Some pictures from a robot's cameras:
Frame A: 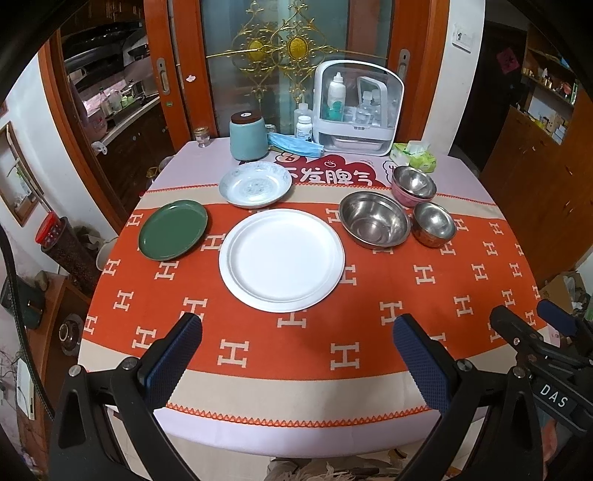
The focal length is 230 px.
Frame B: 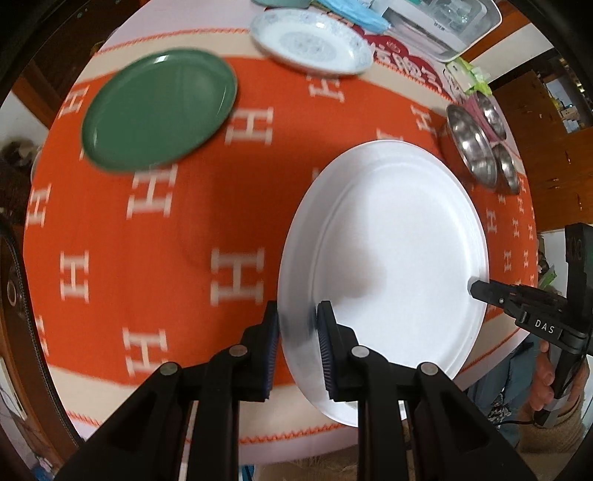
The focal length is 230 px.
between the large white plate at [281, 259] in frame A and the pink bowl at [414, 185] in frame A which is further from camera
Between the large white plate at [281, 259] in frame A and the pink bowl at [414, 185] in frame A, the more distant from the lens is the pink bowl.

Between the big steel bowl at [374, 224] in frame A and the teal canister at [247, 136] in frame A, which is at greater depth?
As for the big steel bowl at [374, 224] in frame A and the teal canister at [247, 136] in frame A, the farther away is the teal canister.

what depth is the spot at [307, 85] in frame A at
The scene depth at the spot at [307, 85] in frame A is 616 millimeters.

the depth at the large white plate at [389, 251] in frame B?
Along the camera's viewing axis, the large white plate at [389, 251] in frame B is 153 millimeters out.

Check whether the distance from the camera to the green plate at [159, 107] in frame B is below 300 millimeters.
yes

